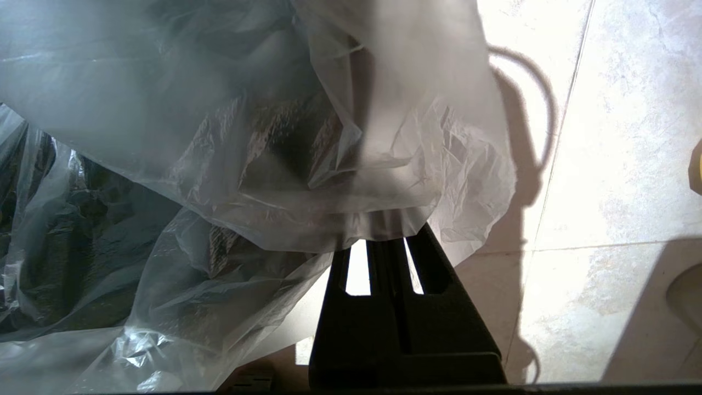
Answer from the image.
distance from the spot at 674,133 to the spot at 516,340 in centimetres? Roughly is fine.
about 35 centimetres

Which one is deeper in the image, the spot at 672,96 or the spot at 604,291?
the spot at 604,291

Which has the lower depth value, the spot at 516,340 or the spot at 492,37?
the spot at 492,37

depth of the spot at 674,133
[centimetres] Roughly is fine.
about 39 centimetres

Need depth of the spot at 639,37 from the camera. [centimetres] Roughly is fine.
about 34 centimetres

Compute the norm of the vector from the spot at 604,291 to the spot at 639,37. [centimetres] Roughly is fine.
about 34 centimetres

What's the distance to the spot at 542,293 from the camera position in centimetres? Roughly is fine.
about 50 centimetres

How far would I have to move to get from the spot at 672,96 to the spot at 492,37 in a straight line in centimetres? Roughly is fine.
about 21 centimetres

